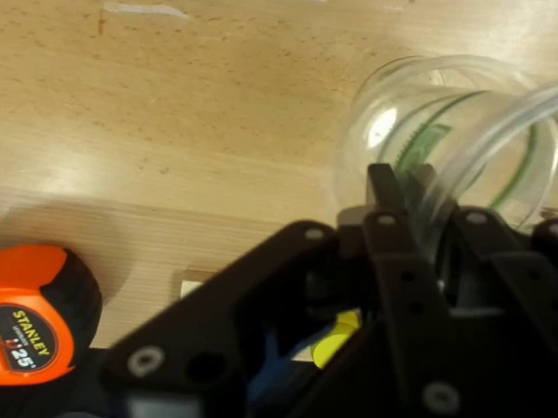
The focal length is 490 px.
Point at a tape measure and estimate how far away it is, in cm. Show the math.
Pixel: (14, 301)
Endpoints: (1, 250), (31, 384)
Apparent size = √((31 − 1)² + (384 − 250)²) = 137 px
True size ≈ 7.9 cm
Distance from the camera = focal length × true size / apparent size = 490 × 7.9 / 137 = 28.3 cm
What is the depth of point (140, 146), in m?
0.28
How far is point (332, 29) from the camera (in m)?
0.27
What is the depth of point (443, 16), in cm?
27.8
